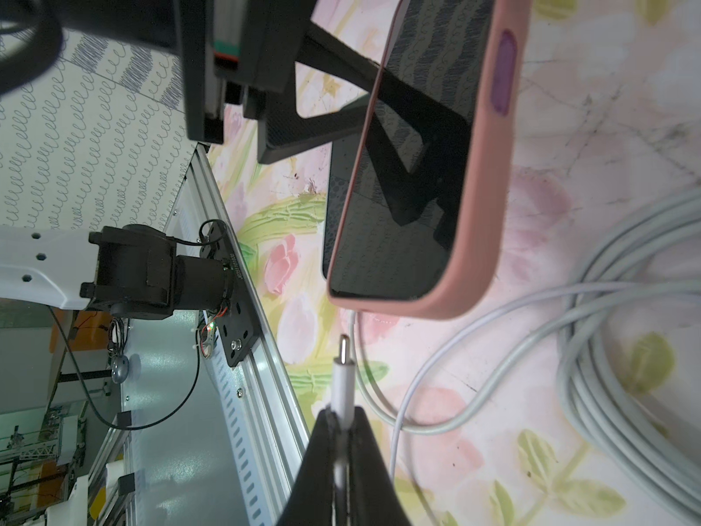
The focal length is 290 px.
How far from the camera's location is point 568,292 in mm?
144

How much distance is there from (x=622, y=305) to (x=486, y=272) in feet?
0.400

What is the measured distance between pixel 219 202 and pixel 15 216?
0.377 meters

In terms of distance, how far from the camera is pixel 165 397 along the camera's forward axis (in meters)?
0.505

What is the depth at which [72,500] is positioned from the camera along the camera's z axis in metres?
0.692

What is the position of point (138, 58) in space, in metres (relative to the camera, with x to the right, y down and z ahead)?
(-0.325, -0.292, 0.430)

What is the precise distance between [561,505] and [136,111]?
662 millimetres

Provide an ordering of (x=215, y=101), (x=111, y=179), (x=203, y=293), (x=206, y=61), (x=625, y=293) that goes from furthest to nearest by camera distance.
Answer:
(x=111, y=179), (x=203, y=293), (x=625, y=293), (x=215, y=101), (x=206, y=61)

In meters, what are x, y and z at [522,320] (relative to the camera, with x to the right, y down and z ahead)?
(0.092, 0.029, 0.164)

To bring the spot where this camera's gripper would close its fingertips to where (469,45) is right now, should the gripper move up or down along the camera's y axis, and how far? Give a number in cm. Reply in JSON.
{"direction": "up", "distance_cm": 10.2}

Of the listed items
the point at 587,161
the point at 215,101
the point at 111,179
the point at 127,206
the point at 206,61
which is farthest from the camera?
the point at 127,206

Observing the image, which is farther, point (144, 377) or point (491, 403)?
point (144, 377)

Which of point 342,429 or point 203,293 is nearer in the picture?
point 342,429

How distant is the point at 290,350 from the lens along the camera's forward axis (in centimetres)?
29.4

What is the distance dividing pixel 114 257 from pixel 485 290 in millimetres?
342

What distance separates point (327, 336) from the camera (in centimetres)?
26.1

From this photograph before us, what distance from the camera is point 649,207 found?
0.127m

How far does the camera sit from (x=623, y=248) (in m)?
0.132

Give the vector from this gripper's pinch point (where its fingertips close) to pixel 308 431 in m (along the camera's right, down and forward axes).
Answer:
(-0.035, 0.092, 0.169)

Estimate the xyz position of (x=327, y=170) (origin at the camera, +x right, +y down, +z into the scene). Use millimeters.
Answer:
(-24, -85, 286)

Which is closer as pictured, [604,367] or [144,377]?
[604,367]

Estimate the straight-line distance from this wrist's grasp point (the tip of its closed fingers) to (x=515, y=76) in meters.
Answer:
0.102

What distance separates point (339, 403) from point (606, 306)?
4.80 inches

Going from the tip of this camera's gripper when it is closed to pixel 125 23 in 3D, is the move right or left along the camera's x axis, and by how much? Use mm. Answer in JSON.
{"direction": "left", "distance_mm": 50}

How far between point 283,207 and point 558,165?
9.97 inches

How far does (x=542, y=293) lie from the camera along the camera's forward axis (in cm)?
15.6

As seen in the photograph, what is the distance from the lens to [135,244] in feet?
0.943
